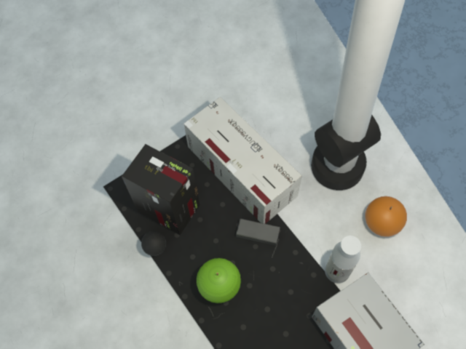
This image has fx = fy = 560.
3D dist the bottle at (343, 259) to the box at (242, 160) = 23.9 cm
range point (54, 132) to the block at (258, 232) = 44.7 cm
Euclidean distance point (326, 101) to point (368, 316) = 44.4 cm
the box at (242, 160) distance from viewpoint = 96.2 cm
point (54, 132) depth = 109.9 cm
